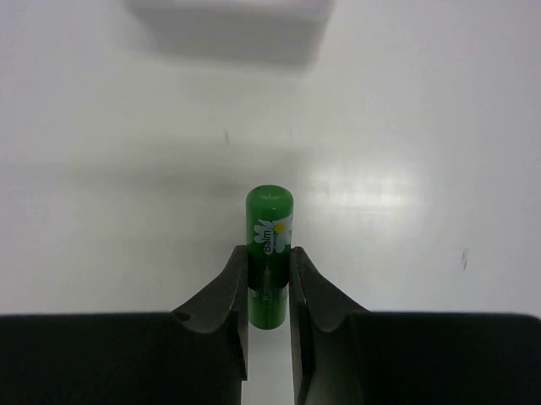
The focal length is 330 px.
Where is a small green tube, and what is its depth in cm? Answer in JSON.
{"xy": [269, 202], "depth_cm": 11.8}
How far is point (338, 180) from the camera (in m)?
0.20
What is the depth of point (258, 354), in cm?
20.6
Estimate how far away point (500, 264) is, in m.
0.20
